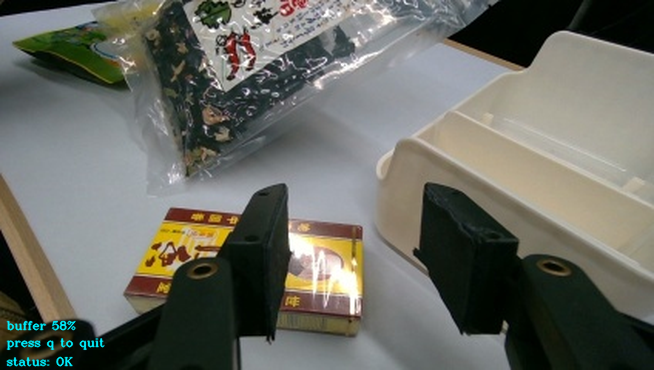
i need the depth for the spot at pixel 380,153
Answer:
295mm
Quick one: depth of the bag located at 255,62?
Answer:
238mm
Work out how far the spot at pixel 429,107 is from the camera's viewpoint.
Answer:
357mm
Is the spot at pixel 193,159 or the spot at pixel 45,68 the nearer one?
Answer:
The spot at pixel 193,159
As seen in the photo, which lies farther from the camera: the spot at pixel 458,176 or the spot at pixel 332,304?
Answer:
The spot at pixel 332,304
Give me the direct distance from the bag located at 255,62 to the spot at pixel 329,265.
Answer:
152mm
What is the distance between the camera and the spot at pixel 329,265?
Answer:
184mm
